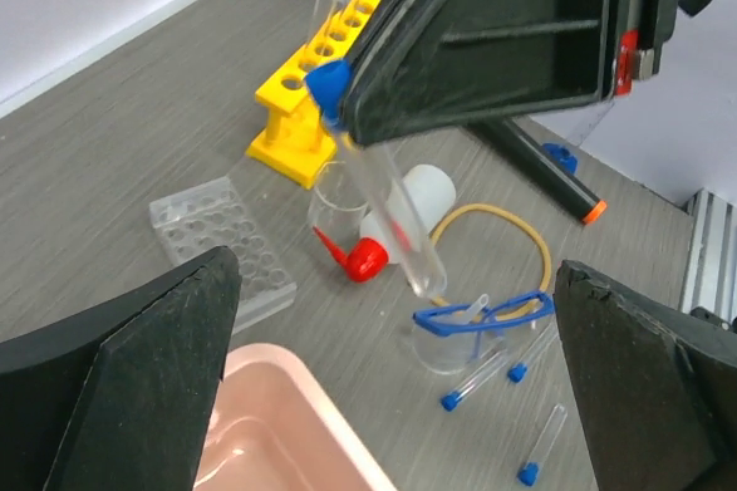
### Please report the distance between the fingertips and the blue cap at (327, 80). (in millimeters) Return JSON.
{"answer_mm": 54}

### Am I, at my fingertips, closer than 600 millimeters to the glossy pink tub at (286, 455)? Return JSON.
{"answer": true}

